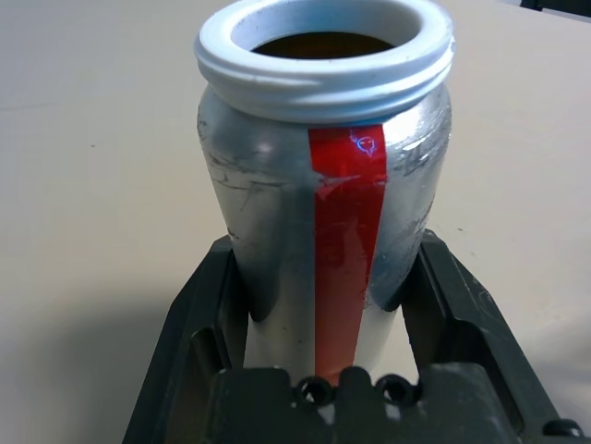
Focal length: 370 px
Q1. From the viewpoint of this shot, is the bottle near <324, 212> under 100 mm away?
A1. yes

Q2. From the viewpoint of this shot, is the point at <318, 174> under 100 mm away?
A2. yes

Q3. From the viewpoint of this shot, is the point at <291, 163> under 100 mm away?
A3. yes

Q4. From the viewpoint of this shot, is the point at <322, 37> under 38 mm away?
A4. no

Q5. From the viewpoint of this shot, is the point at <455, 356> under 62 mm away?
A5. no

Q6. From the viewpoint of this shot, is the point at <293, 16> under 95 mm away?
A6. yes

